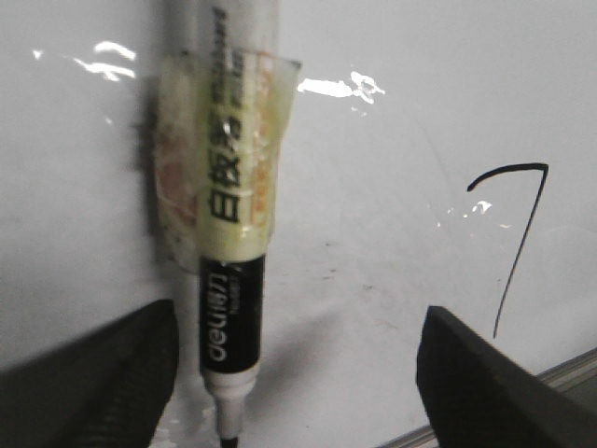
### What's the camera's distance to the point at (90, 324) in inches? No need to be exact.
about 4 in

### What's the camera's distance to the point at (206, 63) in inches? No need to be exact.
about 3 in

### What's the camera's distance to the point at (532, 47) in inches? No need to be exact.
about 6 in

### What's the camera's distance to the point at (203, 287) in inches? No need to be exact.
about 4 in

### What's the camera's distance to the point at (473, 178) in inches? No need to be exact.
about 6 in

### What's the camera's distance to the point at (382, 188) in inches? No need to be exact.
about 5 in

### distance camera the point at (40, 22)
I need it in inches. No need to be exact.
about 3 in

